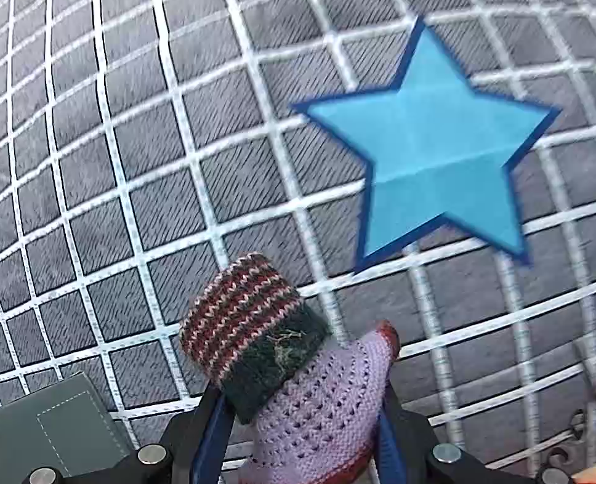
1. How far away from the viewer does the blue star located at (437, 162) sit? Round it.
approx. 17 cm
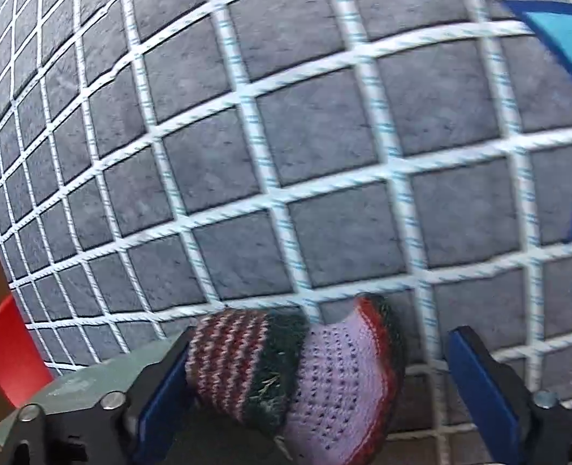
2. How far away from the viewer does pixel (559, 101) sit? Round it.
approx. 6 cm
